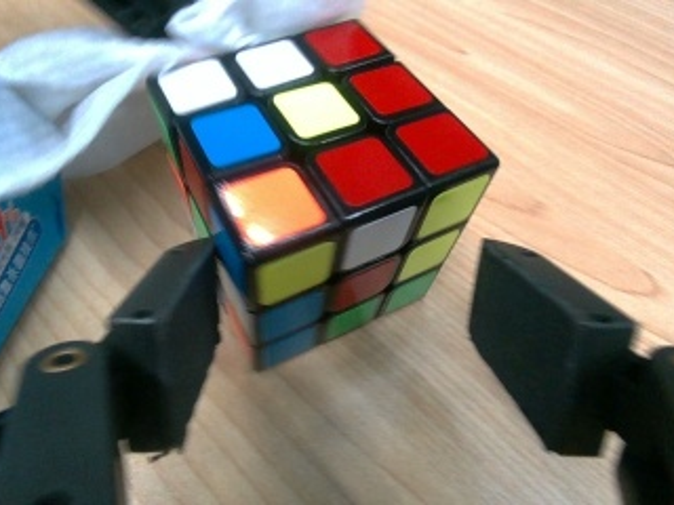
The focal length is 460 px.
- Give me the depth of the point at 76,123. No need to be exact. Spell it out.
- Eleven centimetres.
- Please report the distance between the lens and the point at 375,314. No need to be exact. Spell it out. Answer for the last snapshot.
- Thirteen centimetres.
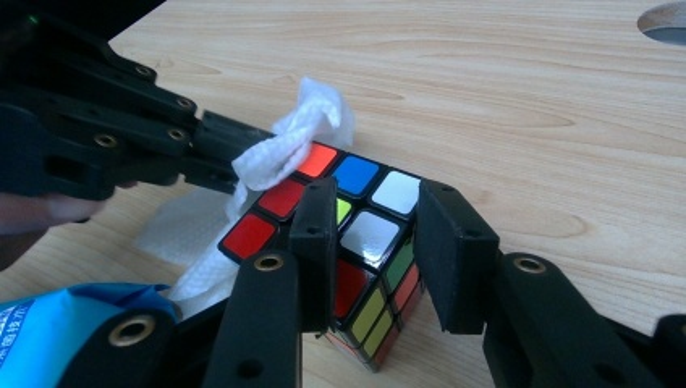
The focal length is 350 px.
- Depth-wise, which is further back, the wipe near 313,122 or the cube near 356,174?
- The wipe.
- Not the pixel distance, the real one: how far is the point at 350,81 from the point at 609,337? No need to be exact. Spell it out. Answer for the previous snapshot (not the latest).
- Six centimetres.
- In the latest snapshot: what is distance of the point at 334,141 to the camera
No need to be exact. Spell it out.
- Fifteen centimetres.
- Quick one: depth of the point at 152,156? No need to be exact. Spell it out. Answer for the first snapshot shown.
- Sixteen centimetres.
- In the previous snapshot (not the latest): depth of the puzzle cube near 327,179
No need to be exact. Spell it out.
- Eight centimetres.
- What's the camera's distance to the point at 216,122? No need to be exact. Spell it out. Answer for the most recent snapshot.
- Thirteen centimetres.
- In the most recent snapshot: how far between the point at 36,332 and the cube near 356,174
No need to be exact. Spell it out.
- Eleven centimetres.
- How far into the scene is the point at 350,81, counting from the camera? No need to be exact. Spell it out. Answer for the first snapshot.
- Nine centimetres.
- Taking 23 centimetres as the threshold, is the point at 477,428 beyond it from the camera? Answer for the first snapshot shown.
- No.
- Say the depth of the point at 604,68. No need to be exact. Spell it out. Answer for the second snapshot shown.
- Twenty centimetres.
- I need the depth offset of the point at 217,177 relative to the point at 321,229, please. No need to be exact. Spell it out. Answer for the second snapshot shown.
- Five centimetres.
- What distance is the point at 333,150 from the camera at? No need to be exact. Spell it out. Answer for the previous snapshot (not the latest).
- Eight centimetres.
